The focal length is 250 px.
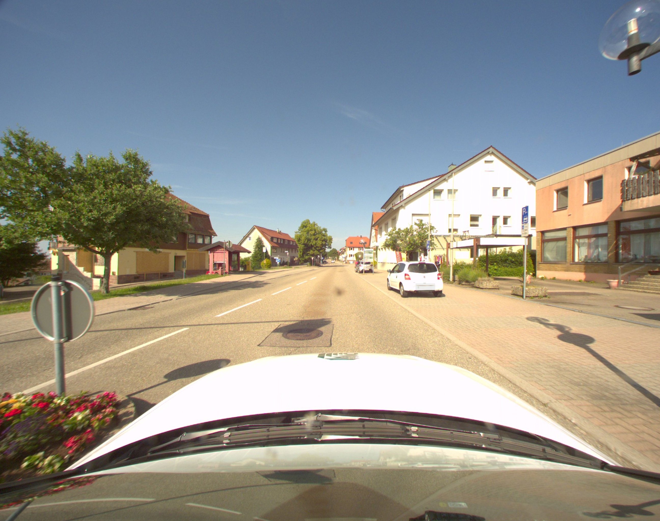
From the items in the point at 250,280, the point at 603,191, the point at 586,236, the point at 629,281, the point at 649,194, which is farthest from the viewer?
the point at 250,280

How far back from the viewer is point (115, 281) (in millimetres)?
28896

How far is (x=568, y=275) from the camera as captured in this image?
16724 mm

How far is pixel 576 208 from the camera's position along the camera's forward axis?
16.2 meters

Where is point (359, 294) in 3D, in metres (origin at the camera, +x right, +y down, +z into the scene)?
(1.13, 1.60, 11.11)

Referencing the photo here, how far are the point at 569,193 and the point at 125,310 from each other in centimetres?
2507

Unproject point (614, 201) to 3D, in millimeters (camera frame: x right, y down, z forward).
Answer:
(15807, -3216, 13962)

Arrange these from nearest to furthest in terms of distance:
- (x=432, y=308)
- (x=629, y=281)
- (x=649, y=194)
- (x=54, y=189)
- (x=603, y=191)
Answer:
(x=432, y=308), (x=54, y=189), (x=649, y=194), (x=629, y=281), (x=603, y=191)

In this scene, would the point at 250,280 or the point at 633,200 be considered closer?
the point at 633,200

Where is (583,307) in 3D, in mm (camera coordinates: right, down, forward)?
(7457, 1451, 7402)

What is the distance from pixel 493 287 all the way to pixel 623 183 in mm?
7395

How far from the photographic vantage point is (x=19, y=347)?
472 cm

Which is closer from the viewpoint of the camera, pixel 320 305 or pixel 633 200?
pixel 320 305

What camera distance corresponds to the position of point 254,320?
21.7ft

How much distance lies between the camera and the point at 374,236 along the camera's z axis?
49.2 meters

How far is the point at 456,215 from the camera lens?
25246mm

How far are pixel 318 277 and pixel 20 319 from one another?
1885 cm

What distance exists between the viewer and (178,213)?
36.9ft

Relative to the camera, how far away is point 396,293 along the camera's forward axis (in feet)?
36.3

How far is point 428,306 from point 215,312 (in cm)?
685

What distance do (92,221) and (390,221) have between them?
83.7 feet

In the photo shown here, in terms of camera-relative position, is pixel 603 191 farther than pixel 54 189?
Yes

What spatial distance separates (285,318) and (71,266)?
120ft
